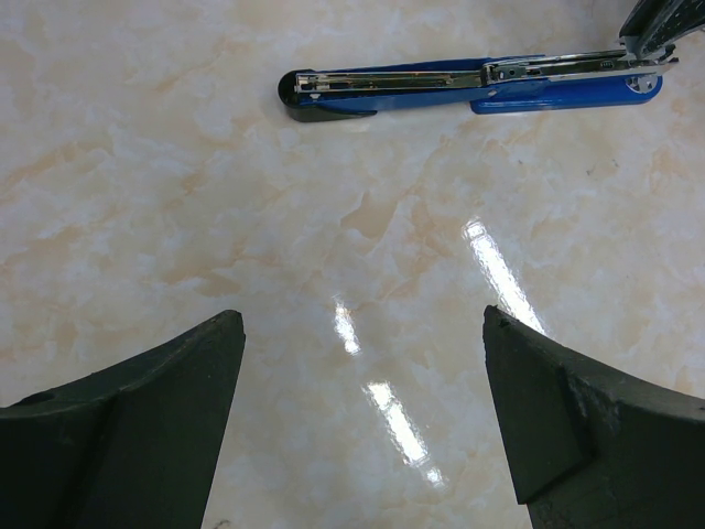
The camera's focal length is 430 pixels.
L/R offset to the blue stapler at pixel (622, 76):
right 0.19 m
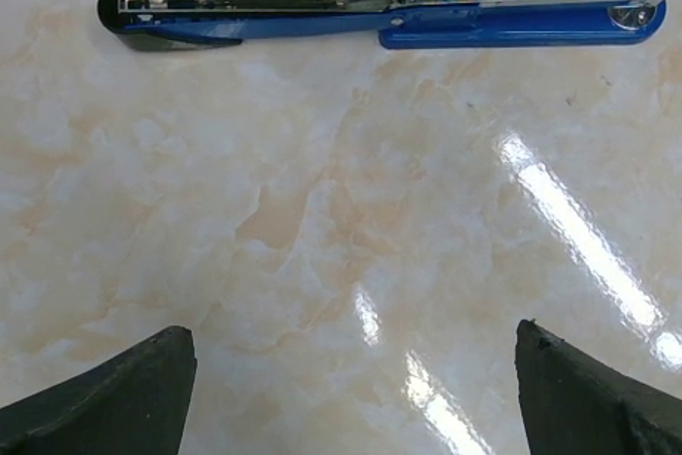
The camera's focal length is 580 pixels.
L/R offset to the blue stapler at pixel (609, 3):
right 0.13 m
